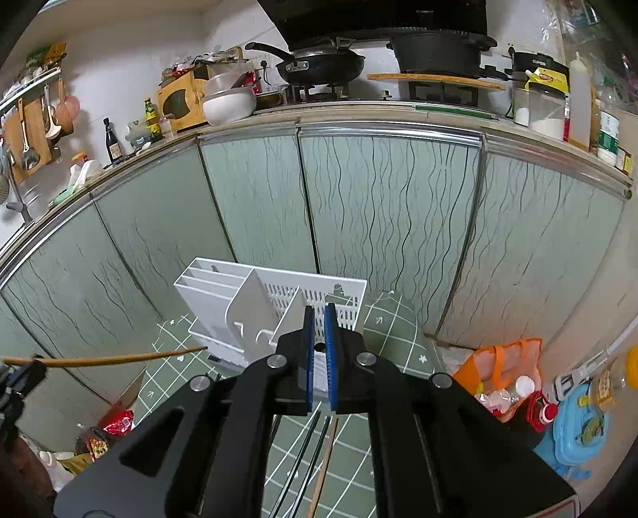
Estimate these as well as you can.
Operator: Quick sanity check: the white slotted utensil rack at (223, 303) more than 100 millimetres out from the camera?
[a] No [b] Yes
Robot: [b]
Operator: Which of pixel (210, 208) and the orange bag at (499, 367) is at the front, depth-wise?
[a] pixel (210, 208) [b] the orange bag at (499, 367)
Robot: [b]
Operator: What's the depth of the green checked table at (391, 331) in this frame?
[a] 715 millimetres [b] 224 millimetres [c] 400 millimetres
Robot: [c]
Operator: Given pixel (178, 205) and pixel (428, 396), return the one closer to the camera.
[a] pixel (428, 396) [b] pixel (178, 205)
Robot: [a]
